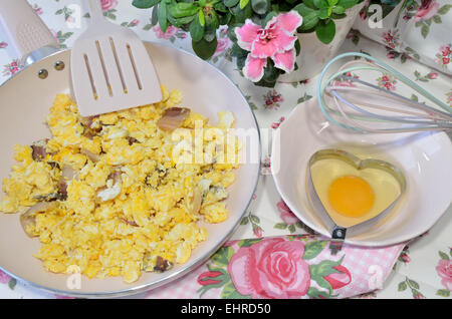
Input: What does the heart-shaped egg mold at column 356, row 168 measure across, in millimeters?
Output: 83 millimeters
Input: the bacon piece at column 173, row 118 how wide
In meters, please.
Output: 0.019 meters
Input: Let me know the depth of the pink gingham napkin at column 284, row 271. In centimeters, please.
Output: 53.9 centimeters
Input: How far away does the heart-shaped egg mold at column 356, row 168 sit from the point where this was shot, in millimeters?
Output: 576 millimeters
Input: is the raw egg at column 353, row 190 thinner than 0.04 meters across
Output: no
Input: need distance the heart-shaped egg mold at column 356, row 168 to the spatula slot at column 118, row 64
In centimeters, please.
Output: 23.3 centimeters
